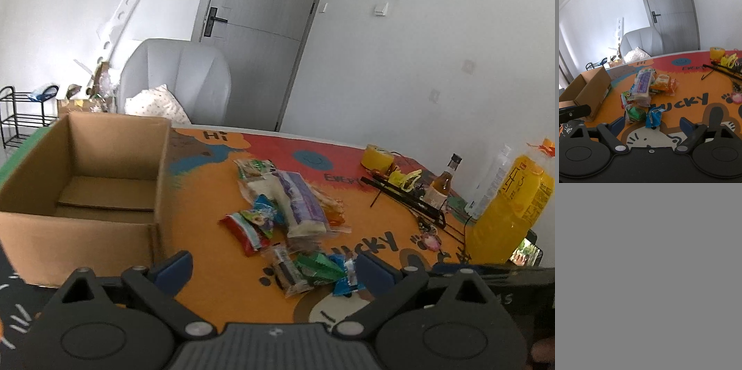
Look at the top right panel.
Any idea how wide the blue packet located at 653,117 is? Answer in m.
0.037
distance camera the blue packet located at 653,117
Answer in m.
0.233
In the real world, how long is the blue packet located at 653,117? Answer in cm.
5.7
